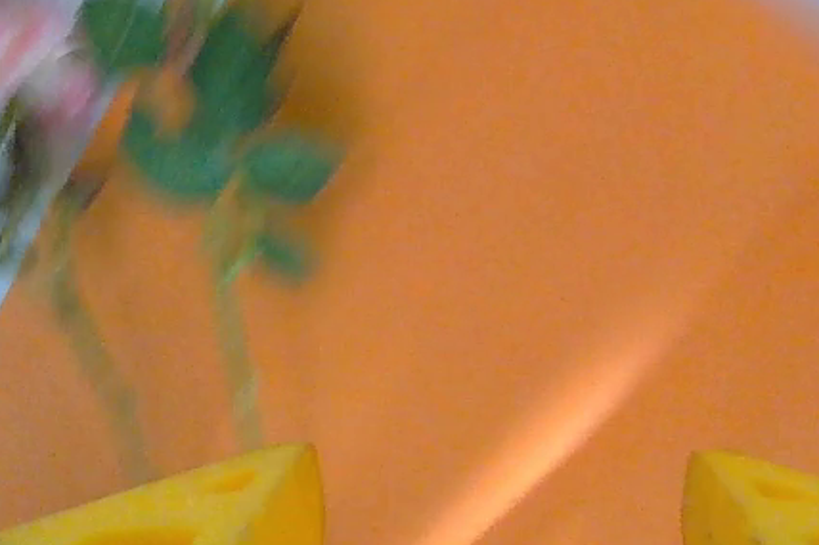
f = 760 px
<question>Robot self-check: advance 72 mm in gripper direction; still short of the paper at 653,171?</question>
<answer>yes</answer>
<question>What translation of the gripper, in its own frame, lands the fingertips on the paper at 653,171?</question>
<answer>right 47 mm, down 21 mm, forward 151 mm</answer>
